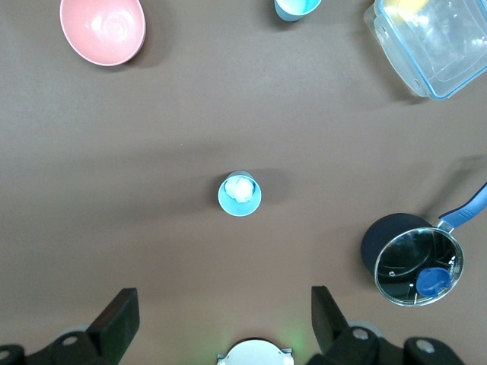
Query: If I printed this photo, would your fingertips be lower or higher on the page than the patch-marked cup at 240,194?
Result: lower
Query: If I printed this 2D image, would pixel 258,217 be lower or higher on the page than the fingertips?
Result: higher
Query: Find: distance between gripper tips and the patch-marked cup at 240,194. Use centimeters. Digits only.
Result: 40.8
